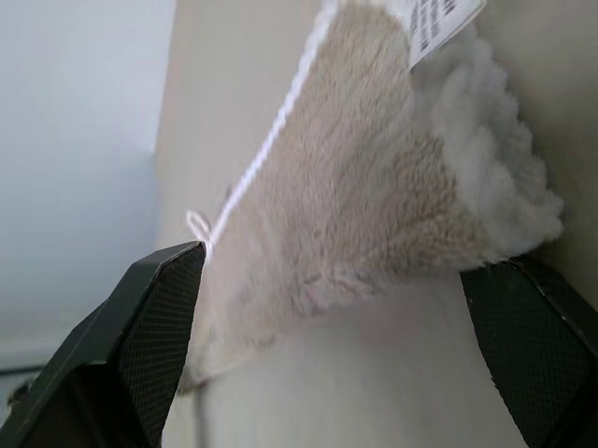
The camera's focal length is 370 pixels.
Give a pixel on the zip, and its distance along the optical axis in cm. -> Not in view.
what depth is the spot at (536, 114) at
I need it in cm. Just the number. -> 7.8
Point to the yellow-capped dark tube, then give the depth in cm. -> Yellow-capped dark tube not found.
